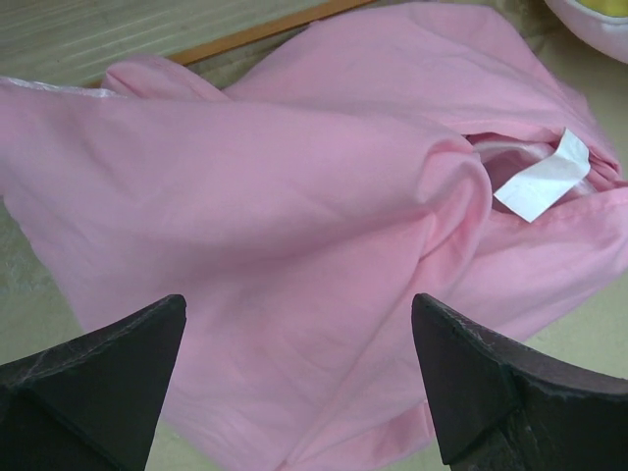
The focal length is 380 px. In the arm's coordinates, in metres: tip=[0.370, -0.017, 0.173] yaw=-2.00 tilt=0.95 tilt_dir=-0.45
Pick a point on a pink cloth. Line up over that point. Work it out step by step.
Pink cloth: pixel (306, 196)
Spot straight below the gripper: (299, 297)
Offset right in the picture ≈ 0.003 m
Offset up in the picture ≈ 0.046 m
Picture right, in the arm's axes = (cos(yaw), sin(yaw)) = (cos(-2.00), sin(-2.00)) = (-0.416, -0.909)
Picture up, in the arm's axes = (-sin(yaw), cos(yaw)) = (0.909, -0.416)
Move = offset right * picture right + offset up * picture up = 0.003 * (-0.416, -0.909) + 0.046 * (0.909, -0.416) = (0.041, -0.022) m
New position = tip + move = (0.370, -0.017) + (0.041, -0.022) = (0.411, -0.039) m
Distance to move = sqrt(0.041^2 + (-0.022)^2) = 0.047 m
Lined up to begin with (within 0.02 m)? 0.047 >= 0.02, so no
